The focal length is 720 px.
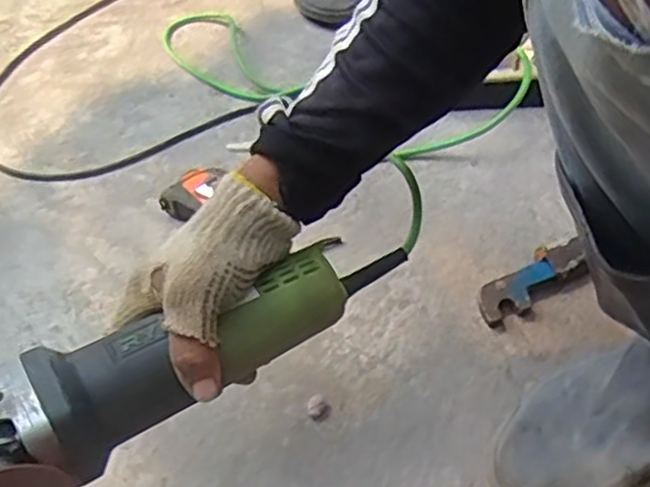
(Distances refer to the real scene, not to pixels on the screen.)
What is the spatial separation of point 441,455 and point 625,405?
140mm

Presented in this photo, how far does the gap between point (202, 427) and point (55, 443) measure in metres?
0.191

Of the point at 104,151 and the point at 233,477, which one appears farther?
the point at 104,151

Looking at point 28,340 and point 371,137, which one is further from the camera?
point 28,340

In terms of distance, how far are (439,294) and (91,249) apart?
13.52 inches

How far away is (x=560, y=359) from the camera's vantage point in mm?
582

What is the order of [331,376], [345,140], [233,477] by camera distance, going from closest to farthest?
1. [345,140]
2. [233,477]
3. [331,376]

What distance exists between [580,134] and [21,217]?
2.075 feet

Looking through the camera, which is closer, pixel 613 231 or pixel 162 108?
pixel 613 231

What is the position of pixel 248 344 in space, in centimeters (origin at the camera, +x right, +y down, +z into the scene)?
(-4.7, 6.3, 45.2)

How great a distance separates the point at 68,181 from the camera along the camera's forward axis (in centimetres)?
78.8

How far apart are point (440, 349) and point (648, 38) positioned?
0.417m

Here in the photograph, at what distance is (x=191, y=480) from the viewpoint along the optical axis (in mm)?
546

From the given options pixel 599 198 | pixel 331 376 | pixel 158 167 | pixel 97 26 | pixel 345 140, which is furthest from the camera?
pixel 97 26

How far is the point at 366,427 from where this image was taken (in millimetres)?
564

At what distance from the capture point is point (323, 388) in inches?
23.30

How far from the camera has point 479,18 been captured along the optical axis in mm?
403

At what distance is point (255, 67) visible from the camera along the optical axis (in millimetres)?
903

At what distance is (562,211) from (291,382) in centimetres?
31.5

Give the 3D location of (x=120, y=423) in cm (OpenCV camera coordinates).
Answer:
(-11.9, 10.6, 42.4)

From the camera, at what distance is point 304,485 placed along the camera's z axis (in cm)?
53.7

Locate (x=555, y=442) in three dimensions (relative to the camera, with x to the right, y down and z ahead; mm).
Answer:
(160, 139, 491)

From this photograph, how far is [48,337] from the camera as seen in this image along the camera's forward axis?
2.143 feet
